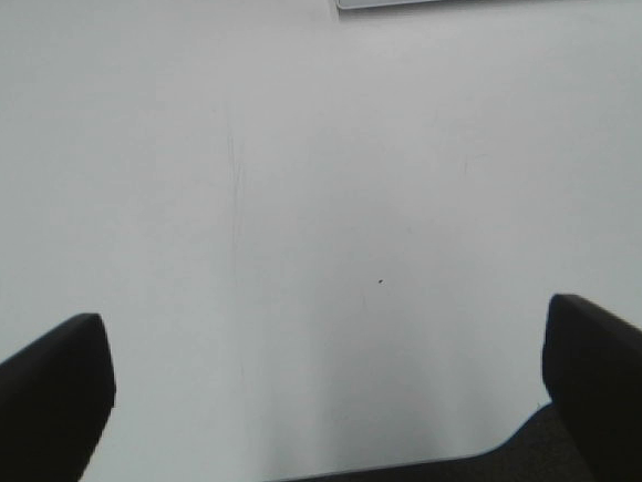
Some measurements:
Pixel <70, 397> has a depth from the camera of 10.5 cm.
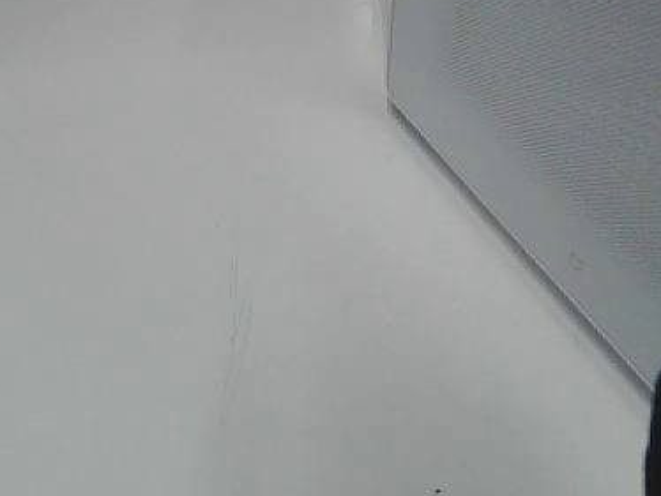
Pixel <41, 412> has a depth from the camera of 41.4 cm.
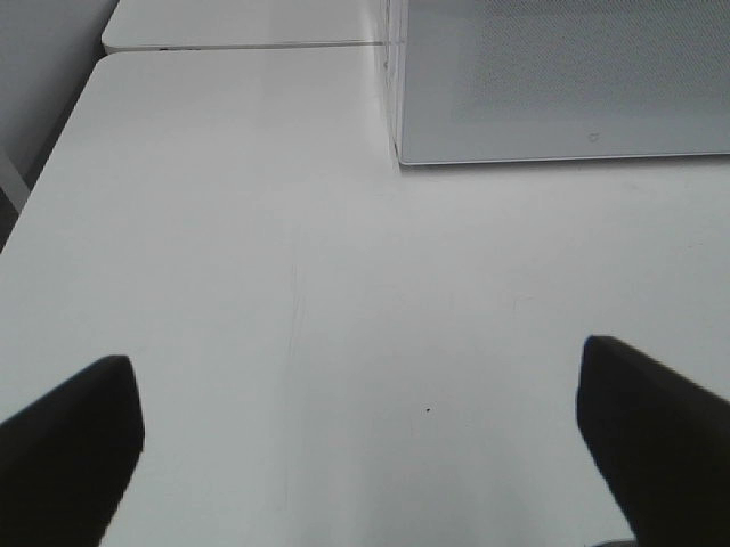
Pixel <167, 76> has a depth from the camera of 66.2 cm.
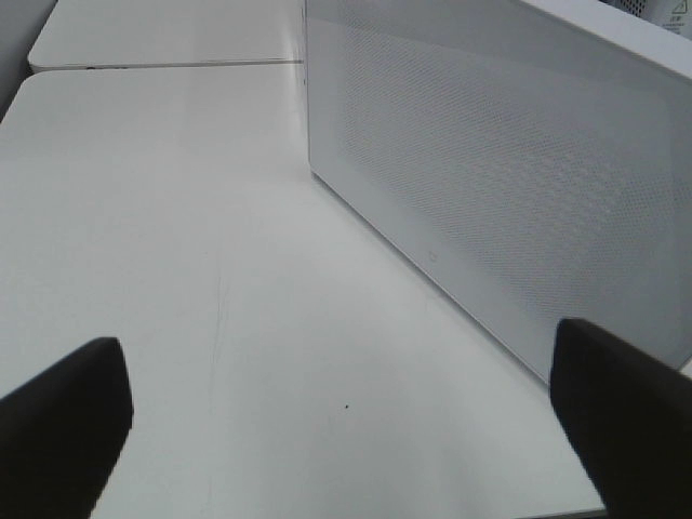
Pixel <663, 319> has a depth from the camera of 27.9 cm.
